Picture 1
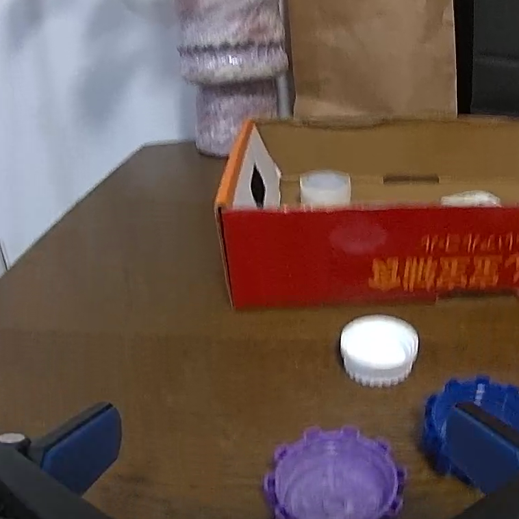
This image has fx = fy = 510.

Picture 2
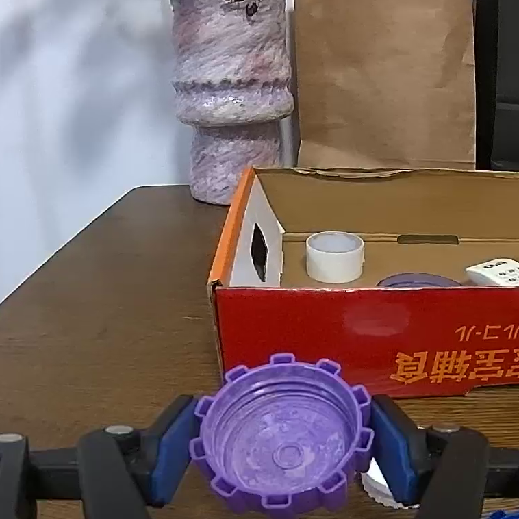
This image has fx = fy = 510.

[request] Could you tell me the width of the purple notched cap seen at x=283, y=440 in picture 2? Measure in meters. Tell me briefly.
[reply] Just about 0.046 m.
